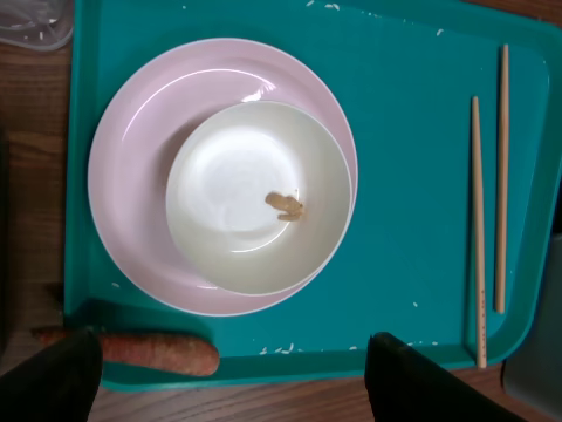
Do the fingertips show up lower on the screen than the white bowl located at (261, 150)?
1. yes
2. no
1. yes
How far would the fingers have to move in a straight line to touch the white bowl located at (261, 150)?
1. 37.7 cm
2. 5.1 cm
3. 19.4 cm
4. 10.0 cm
3. 19.4 cm
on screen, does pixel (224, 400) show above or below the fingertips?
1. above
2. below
2. below
